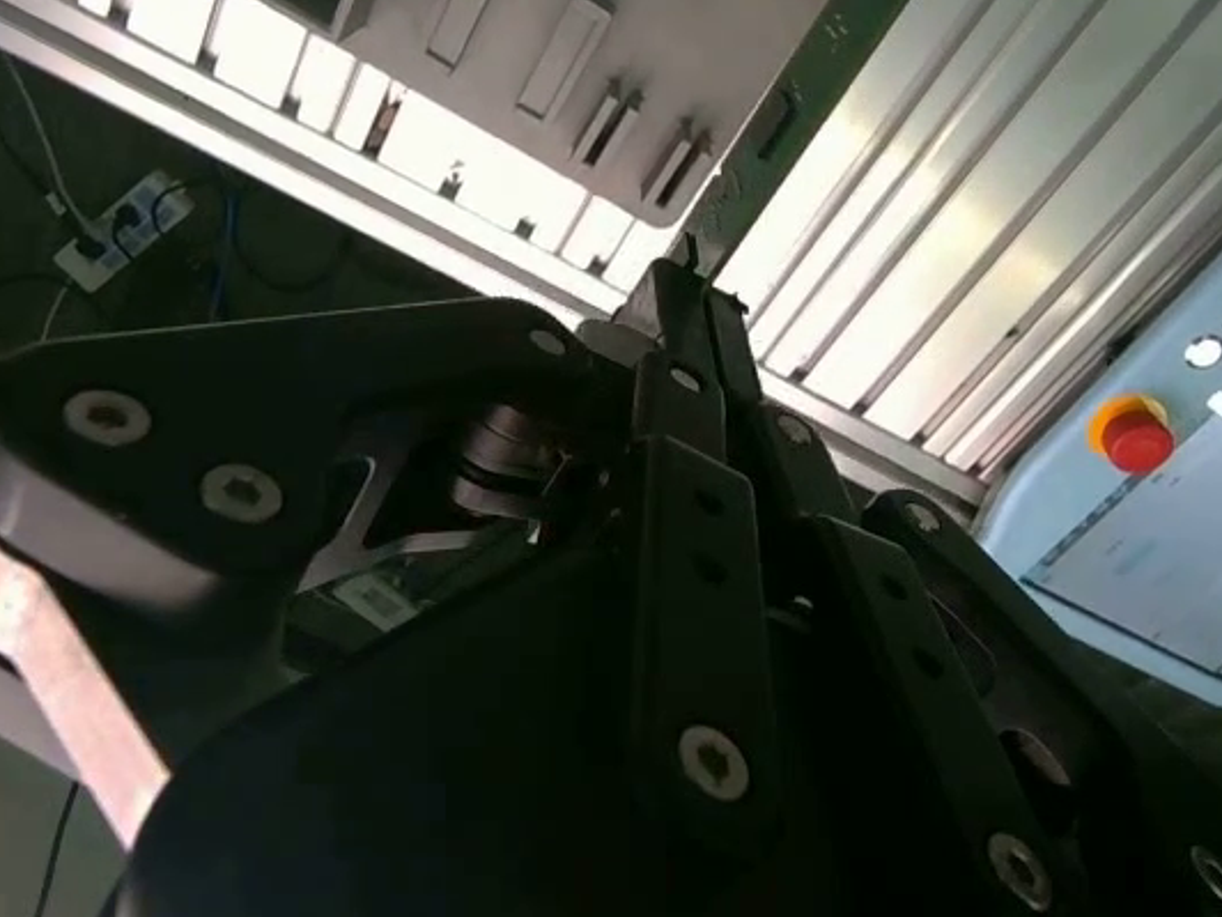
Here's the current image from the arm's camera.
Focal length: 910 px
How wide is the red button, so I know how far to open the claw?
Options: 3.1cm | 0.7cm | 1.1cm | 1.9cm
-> 3.1cm
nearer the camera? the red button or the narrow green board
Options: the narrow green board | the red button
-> the narrow green board
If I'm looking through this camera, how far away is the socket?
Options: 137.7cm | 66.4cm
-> 137.7cm
